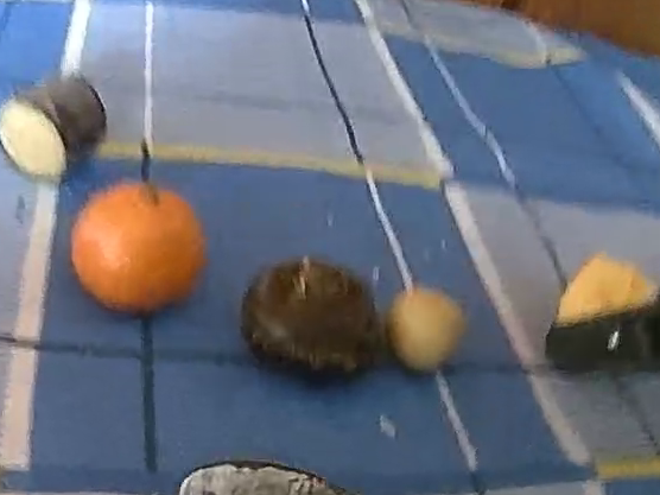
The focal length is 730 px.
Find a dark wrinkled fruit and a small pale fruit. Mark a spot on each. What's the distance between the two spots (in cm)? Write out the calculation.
Dark wrinkled fruit: pixel (312, 318), depth ≈ 21.6 cm
Small pale fruit: pixel (424, 318), depth ≈ 22.8 cm
Difference in the image plane ≈ 3.6 cm
Depth difference = 22.8 - 21.6 = 1.2 cm
Total distance = sqrt(difference in the image plane^2 + depth difference^2) = sqrt(3.6^2 + 1.2^2) = 3.8 cm
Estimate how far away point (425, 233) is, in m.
0.292
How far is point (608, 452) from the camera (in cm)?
22.9
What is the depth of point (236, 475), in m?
0.108
